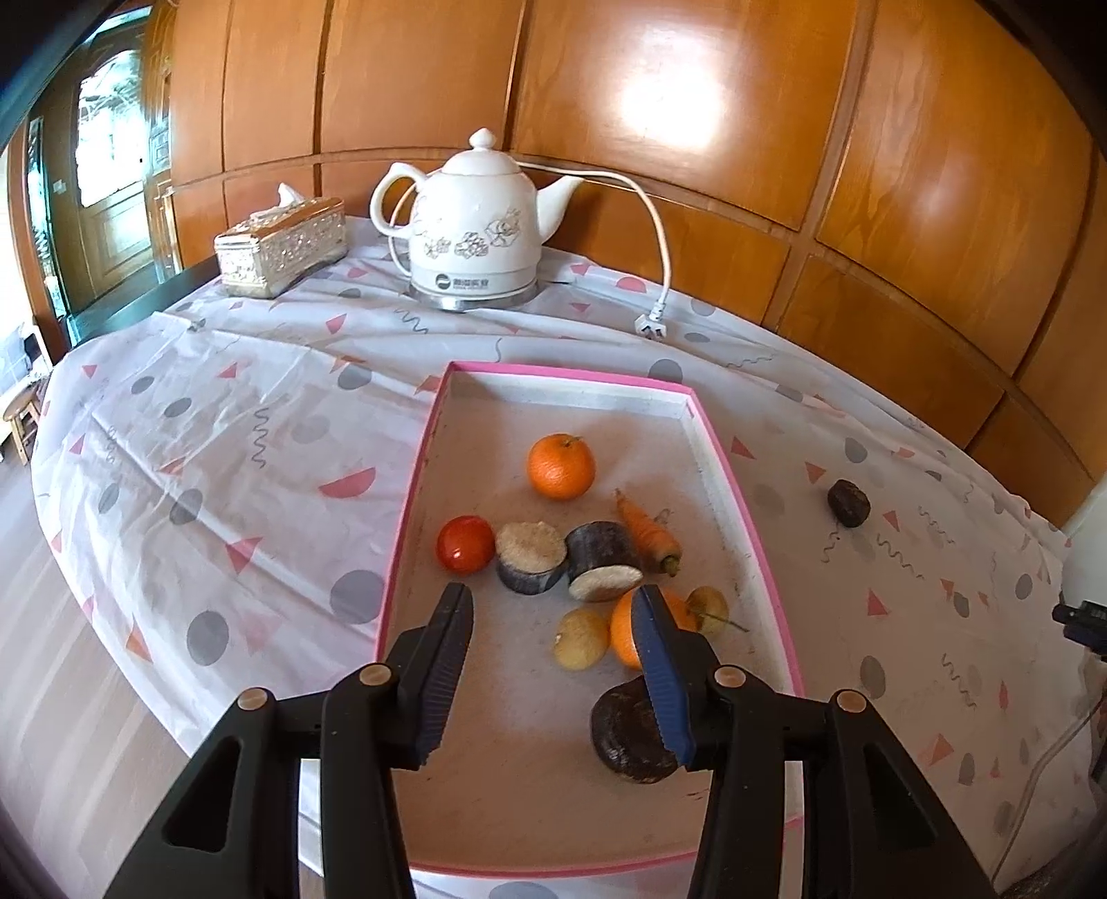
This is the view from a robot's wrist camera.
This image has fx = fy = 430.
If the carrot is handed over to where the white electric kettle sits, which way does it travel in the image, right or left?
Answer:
Left
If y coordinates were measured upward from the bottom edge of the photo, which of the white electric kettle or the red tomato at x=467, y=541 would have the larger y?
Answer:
The white electric kettle
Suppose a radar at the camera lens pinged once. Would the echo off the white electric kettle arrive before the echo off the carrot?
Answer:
No
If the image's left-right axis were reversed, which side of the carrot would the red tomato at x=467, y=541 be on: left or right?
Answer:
Right
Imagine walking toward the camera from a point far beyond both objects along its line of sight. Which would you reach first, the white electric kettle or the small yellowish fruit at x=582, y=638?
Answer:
The white electric kettle
